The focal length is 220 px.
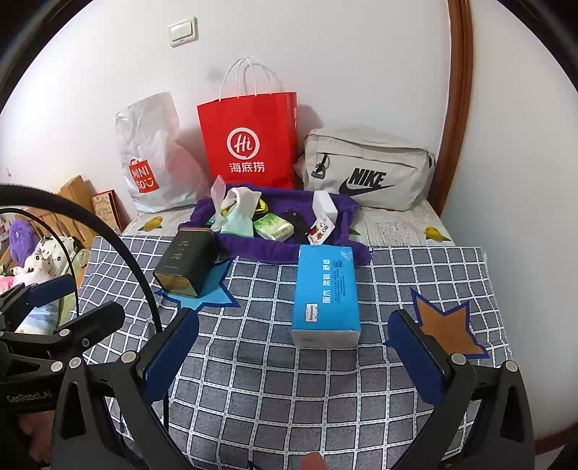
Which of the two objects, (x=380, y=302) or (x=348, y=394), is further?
(x=380, y=302)

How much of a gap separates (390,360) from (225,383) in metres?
0.229

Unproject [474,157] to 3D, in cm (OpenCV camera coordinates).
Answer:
(53.2, -26.0, 45.5)

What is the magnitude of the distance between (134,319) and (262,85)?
637 mm

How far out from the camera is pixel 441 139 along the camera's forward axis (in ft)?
1.809

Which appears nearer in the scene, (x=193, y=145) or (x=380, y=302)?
(x=380, y=302)

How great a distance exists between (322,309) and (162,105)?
1.828ft

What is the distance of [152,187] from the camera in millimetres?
490

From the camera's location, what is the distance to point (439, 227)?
49.3 centimetres

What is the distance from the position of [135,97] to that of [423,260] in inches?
37.17

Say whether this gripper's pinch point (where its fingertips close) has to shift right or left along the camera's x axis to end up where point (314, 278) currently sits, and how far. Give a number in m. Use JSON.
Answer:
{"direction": "right", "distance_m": 0.028}

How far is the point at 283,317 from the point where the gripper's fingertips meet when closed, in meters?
0.218

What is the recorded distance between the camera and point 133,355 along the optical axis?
6.1 cm

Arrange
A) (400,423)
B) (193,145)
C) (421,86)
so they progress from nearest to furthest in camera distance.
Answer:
(400,423) < (421,86) < (193,145)

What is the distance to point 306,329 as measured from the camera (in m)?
0.260

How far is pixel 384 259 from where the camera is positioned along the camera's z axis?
15.92 inches

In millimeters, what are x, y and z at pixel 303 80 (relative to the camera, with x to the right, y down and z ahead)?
(27, -449, 483)

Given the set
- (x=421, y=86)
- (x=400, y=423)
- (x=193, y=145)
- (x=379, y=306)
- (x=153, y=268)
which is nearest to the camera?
(x=400, y=423)

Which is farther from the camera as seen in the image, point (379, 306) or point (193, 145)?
point (193, 145)

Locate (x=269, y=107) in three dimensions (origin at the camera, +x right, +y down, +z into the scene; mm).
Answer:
(-55, -313, 430)

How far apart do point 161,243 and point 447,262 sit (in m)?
0.623

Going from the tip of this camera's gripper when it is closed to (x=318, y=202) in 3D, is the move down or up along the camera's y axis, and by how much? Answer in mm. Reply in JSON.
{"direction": "up", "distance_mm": 130}

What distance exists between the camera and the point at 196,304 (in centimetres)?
35.0

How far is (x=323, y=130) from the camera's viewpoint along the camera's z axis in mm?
498

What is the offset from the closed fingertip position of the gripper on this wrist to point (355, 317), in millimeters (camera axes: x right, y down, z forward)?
(78, 54, 138)

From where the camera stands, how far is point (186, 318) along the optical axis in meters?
0.094

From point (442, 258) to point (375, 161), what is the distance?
0.278 m
